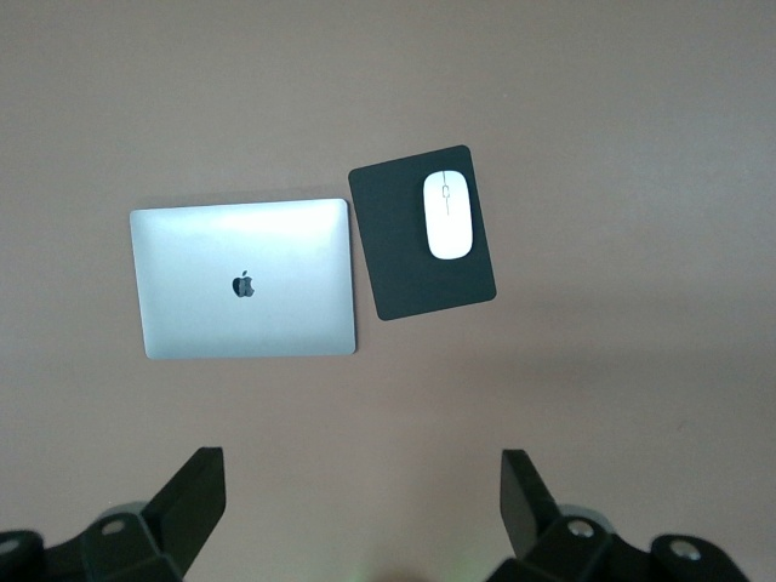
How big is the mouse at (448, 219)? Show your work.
Actual size ≈ 11.1 cm
Opposite edges: (444, 171), (452, 258)
Apparent size = √((452 - 444)² + (258 - 171)²) = 87 px
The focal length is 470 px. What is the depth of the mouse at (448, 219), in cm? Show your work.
Distance = focal length · actual size / apparent size = 470 · 11.1 / 87 = 60.0 cm
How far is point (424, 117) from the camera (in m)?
0.613
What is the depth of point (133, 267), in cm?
66.3
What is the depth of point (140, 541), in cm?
10.0
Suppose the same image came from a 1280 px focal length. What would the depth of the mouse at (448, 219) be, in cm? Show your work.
Distance = focal length · actual size / apparent size = 1280 · 11.1 / 87 = 163.3 cm
